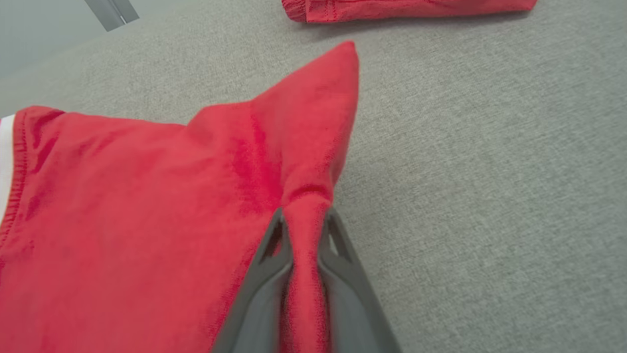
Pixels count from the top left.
What is the depth value of pixel (151, 244) (m)? -> 0.122
Work out whether pixel (562, 27) or pixel (570, 165) is the more distant one. -> pixel (562, 27)
From this vantage point, how far off is pixel (1, 62) (m)? -> 0.622
Out of pixel (376, 267) and pixel (9, 25), which one is the farther away? -> pixel (9, 25)
Quick one: depth of pixel (139, 76) (m)? -> 0.255
I need the actual distance from pixel (1, 62) to pixel (570, 165), not the on-screen one. In m, please. -> 0.920
Could you work out the distance between pixel (376, 267) and pixel (9, 25) (m)? -> 0.831
